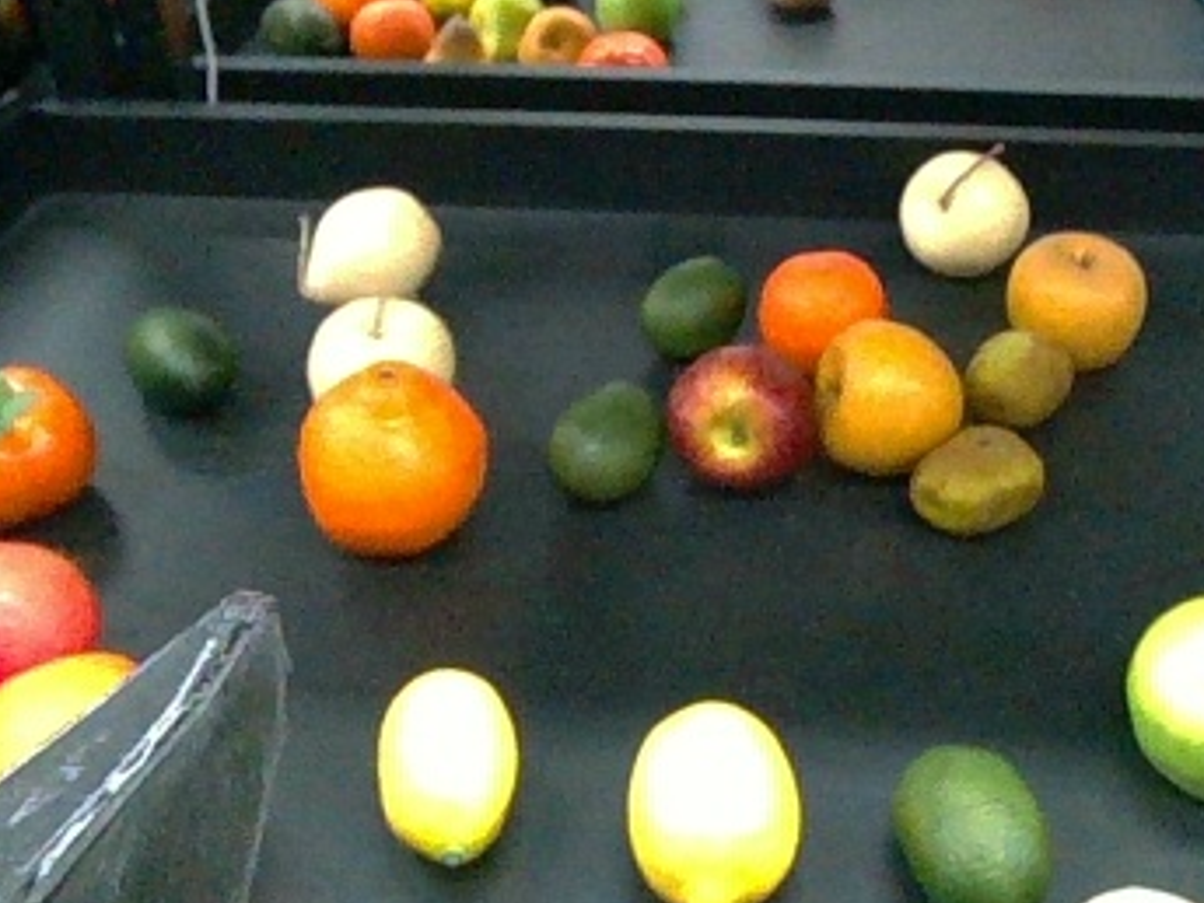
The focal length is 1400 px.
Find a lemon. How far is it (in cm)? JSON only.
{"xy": [712, 810], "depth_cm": 52.6}
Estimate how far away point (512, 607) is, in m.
0.692
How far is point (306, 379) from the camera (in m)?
0.869
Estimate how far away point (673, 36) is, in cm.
144.9
